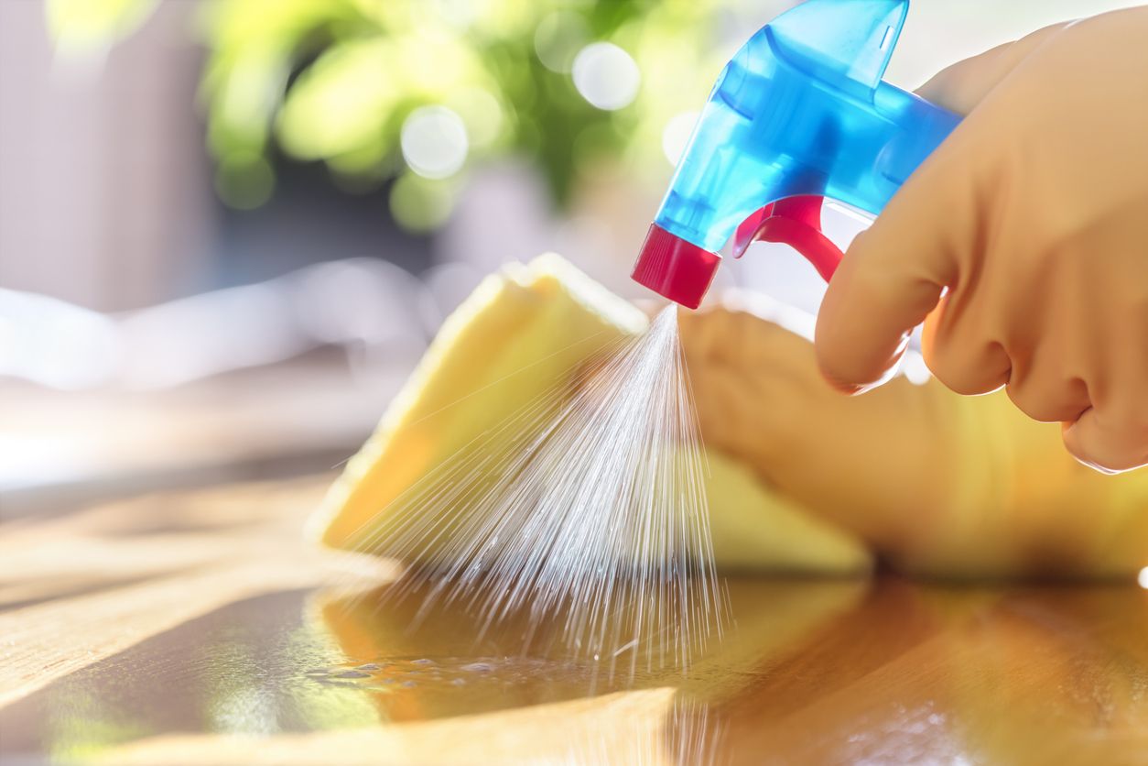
<question>Estimate the camera's range to the yellow sponge at pixel (x=521, y=370). Roughly is fine.</question>
<answer>Roughly 523 mm</answer>
<question>So how far is the yellow sponge at pixel (x=521, y=370) from the red trigger lever at pixel (x=791, y=231)? Roughly is fine.</question>
<answer>Roughly 106 mm</answer>
<question>How far away from the viewer does the red trigger lever at pixel (x=791, y=231) sit? Roughly is fine.</question>
<answer>Roughly 456 mm</answer>
<question>How much farther off is the spot at (x=836, y=422) than the spot at (x=872, y=165)? Roughly is fine.</question>
<answer>Roughly 88 mm</answer>
<question>How much distance separates the camera from the spot at (x=706, y=451)? Roughly is fine.</question>
<answer>Roughly 537 mm</answer>
